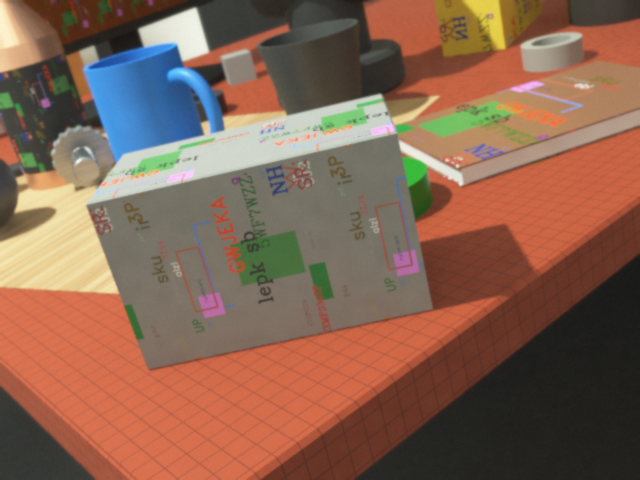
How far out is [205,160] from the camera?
0.322 metres

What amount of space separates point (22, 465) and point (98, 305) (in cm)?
150.9

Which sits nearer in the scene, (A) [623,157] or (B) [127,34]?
(A) [623,157]

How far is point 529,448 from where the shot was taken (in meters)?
1.411

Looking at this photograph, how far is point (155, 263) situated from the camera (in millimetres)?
316

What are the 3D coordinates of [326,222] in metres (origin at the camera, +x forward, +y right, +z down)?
(0.310, 0.003, -0.007)

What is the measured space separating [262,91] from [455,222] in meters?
0.471

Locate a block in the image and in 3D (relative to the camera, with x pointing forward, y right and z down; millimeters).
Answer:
(238, 67), at (896, -94, -198)

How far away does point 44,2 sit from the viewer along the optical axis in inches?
32.18

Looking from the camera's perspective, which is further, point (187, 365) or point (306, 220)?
point (187, 365)

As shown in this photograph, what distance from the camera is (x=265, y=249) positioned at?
1.031 feet

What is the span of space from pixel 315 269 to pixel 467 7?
503 mm

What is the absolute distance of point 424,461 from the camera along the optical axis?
1.444 metres

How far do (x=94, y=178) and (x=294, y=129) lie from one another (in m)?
0.303

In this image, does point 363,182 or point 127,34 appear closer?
point 363,182

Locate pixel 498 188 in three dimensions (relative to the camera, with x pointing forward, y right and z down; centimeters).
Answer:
(43.2, 9.9, -2.8)

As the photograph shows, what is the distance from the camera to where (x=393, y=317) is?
1.073 ft

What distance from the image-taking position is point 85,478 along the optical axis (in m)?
1.640
